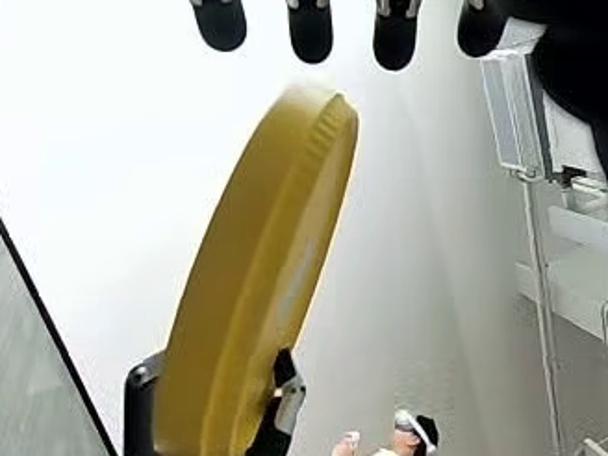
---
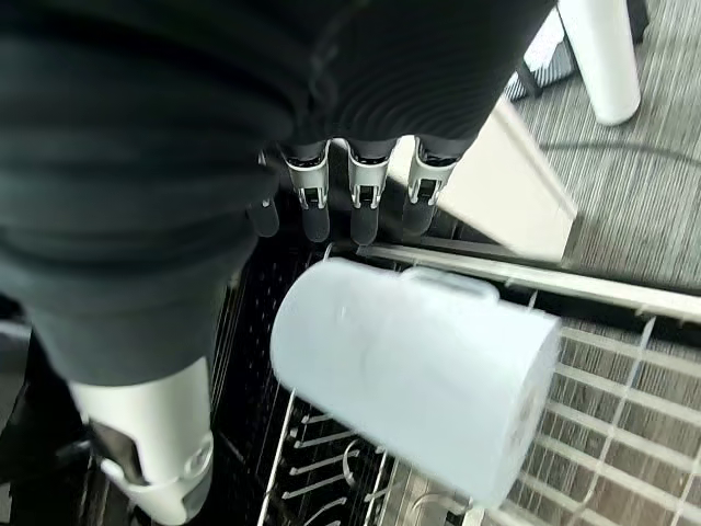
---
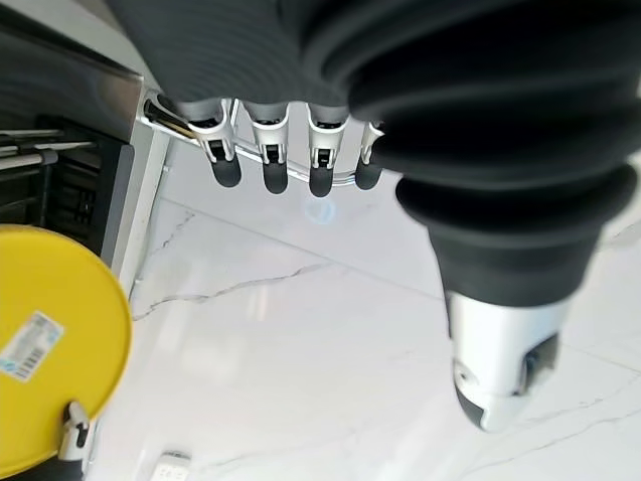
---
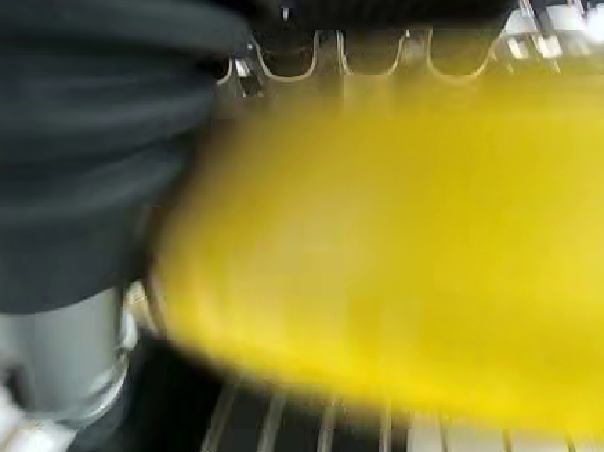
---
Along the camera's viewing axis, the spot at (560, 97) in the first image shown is 66 mm out.
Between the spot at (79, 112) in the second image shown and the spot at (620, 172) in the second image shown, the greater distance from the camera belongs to the spot at (620, 172) in the second image shown.
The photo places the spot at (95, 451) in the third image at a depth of 682 mm.
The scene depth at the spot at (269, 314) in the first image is 326 mm.
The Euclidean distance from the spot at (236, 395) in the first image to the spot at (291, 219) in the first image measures 116 mm.
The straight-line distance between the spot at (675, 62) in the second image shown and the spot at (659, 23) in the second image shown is 74 mm.
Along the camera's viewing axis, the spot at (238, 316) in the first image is 312 mm out.
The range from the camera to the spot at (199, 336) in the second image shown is 63 mm.
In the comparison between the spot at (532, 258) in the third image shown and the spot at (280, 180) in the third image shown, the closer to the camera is the spot at (532, 258) in the third image shown.
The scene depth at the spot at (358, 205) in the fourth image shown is 68 mm.
